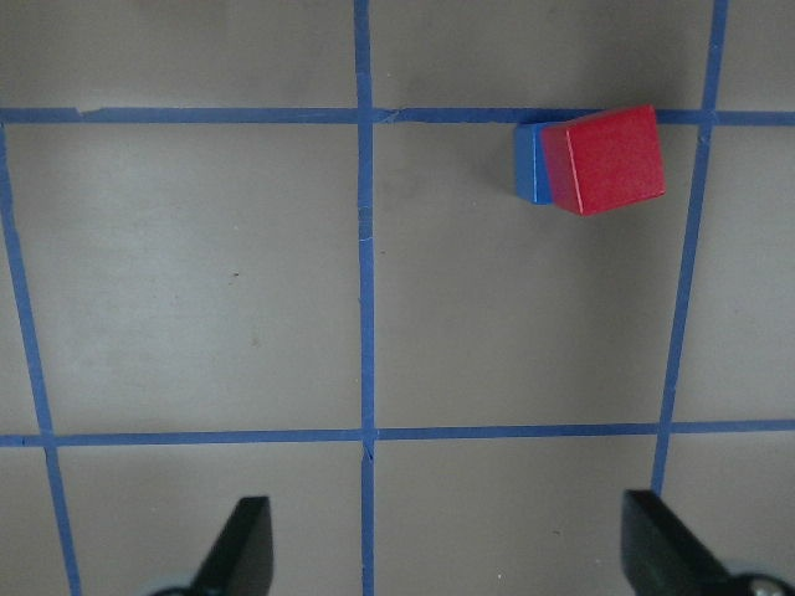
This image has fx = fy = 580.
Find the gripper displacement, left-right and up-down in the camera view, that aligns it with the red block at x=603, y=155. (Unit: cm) 9.5 right / 11.9 up
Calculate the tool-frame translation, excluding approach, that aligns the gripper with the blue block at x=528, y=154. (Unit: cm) 6.7 right / 12.8 up
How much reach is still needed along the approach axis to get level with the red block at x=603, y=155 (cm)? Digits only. 16.2
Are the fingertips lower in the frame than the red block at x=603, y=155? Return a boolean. true
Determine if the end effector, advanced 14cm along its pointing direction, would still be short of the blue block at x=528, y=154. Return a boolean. true
